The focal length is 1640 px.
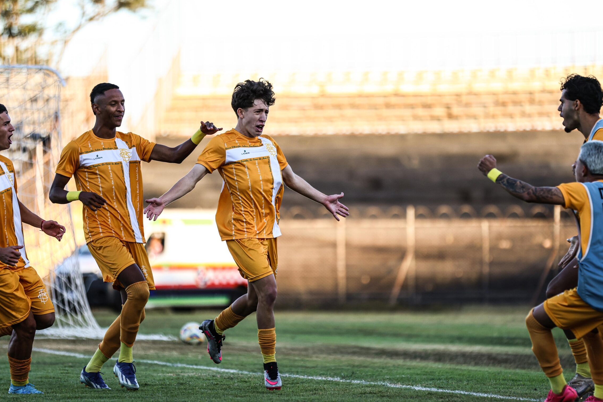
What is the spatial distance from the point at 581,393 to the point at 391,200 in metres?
32.8

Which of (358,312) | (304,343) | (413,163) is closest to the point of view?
(304,343)

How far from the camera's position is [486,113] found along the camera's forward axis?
48049 mm

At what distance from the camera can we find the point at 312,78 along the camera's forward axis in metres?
53.5

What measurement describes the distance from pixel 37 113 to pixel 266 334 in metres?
13.6

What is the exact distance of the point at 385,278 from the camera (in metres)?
41.2

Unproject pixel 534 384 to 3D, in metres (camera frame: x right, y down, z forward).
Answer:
(1.80, 1.42, 12.71)

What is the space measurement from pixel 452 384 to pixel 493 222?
2798 cm

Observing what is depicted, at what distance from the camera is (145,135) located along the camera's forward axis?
152 feet

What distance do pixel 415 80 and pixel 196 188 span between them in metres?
11.1

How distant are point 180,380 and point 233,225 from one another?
160cm

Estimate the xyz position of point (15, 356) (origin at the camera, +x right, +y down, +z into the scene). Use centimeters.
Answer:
(-203, 111, 1167)

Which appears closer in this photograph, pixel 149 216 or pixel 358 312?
pixel 149 216

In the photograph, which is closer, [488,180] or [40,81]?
[40,81]

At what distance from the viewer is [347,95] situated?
51.1 meters

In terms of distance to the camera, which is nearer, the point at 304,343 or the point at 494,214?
the point at 304,343

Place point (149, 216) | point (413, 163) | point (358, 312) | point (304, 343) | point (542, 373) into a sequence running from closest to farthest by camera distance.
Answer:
point (149, 216) < point (542, 373) < point (304, 343) < point (358, 312) < point (413, 163)

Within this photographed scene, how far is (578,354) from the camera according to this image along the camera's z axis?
1116 cm

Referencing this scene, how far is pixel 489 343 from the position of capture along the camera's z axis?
21665mm

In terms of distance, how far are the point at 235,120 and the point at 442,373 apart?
114 feet

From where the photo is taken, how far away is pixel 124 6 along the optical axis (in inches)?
2204

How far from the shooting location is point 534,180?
138ft

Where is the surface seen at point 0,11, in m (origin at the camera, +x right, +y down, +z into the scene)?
(-8.96, -5.65, 48.96)
